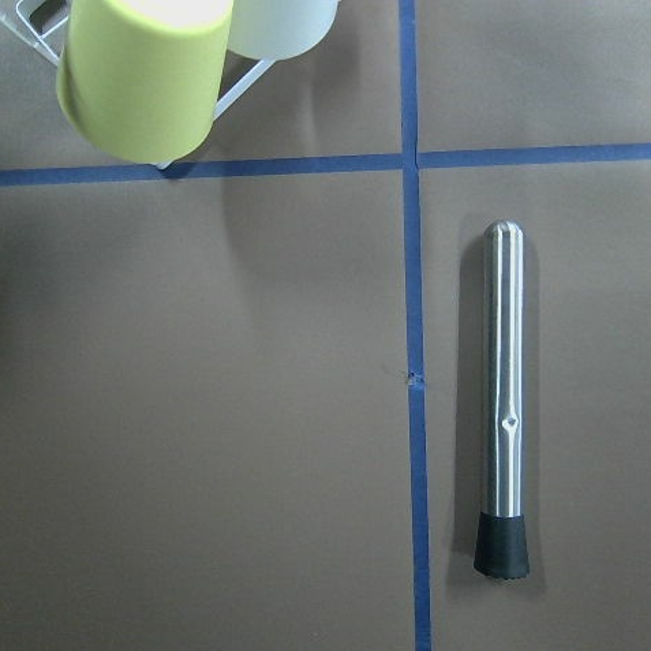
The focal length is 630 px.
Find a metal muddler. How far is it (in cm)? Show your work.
Pixel: (502, 554)
Opposite edges: (501, 221), (501, 577)
Span in pixels = 577 - 221 = 356 px
Actual span ≈ 20.6 cm
Distance = focal length × actual span / span in pixels = 630 × 20.6 / 356 = 36.5 cm
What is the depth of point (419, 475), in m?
0.39
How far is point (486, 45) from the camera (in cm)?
38.4
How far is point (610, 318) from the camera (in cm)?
38.5
